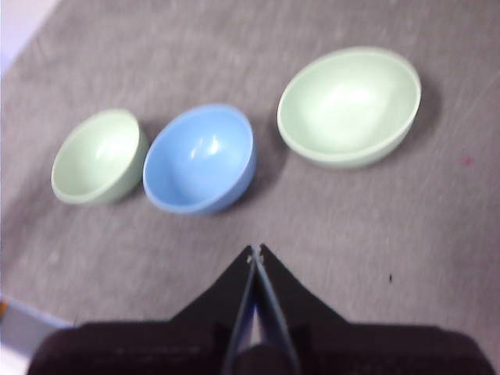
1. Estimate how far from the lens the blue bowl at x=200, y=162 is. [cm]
Approx. 44.9 centimetres
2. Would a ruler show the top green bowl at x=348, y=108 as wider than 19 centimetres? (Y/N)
N
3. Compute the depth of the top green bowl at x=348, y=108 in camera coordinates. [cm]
Approx. 40.2 centimetres
